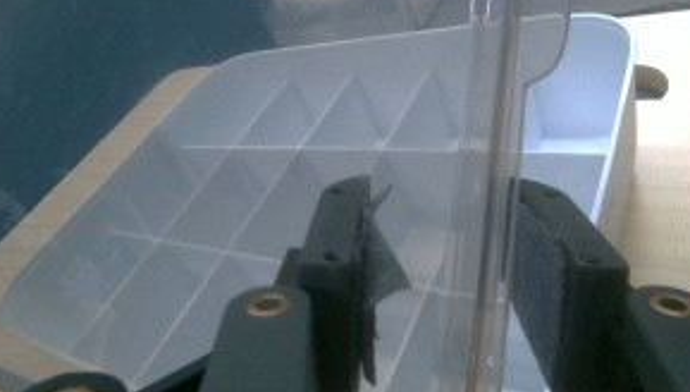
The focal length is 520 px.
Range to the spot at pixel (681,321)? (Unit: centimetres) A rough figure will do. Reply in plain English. I'd estimate 6 centimetres.
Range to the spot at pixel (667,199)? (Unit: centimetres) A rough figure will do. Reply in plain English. I'd estimate 25 centimetres.
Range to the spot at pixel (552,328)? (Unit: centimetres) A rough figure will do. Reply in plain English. I'd estimate 8 centimetres.
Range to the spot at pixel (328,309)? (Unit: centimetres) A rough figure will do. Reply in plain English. I'd estimate 7 centimetres.
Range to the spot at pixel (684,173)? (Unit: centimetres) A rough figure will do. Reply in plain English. I'd estimate 26 centimetres.
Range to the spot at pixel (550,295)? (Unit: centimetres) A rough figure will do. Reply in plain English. I'd estimate 8 centimetres.
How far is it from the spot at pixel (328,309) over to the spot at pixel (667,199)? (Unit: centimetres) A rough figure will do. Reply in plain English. About 25 centimetres apart.
